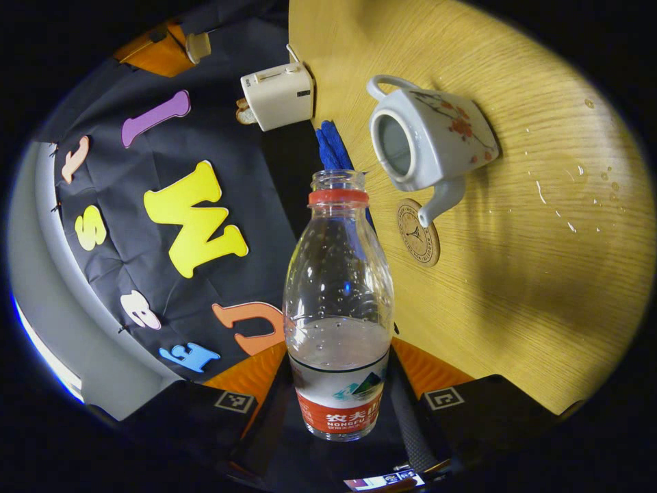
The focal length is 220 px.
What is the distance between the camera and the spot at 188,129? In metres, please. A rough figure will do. 0.46 metres
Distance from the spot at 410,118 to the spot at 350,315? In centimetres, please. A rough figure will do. 9 centimetres
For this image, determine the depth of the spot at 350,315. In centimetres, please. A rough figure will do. 9 centimetres
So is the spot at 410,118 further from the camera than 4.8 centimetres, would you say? Yes
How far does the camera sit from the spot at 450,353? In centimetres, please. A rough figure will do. 21 centimetres
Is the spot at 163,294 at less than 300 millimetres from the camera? No
